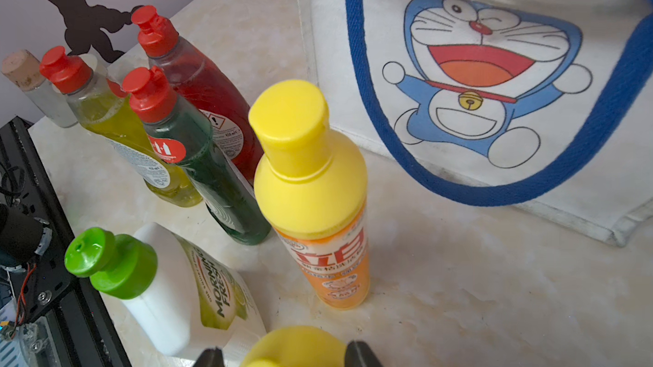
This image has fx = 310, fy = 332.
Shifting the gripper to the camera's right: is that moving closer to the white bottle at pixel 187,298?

No.

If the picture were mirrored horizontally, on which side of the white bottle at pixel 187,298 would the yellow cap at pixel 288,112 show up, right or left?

Left.

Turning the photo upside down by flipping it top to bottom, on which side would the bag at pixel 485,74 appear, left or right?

Right.

